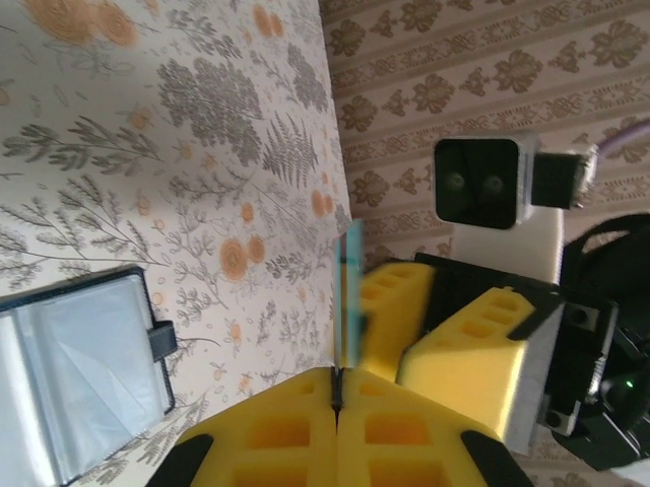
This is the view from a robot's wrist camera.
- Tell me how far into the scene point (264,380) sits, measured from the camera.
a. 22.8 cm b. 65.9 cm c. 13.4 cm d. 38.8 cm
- d
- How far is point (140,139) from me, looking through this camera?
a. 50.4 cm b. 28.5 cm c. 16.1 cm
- b
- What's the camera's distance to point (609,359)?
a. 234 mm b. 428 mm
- a
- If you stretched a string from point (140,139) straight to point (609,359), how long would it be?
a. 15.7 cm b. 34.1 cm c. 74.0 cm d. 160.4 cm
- b
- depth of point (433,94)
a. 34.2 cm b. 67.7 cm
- b
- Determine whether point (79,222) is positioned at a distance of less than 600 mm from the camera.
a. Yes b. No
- a
